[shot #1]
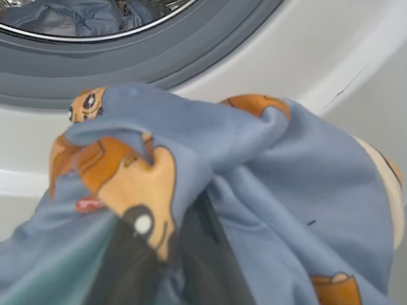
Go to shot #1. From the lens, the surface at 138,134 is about 3.2 in away.
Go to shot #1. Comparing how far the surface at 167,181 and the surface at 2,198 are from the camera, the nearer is the surface at 167,181.
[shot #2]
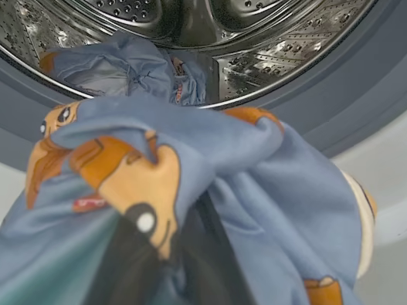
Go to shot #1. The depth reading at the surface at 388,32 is 9.1 in.
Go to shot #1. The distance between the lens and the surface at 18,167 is 11.5 in.
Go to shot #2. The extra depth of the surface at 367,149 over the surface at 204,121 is 5.2 in.
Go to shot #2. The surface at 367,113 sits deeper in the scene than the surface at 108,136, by 4.6 in.
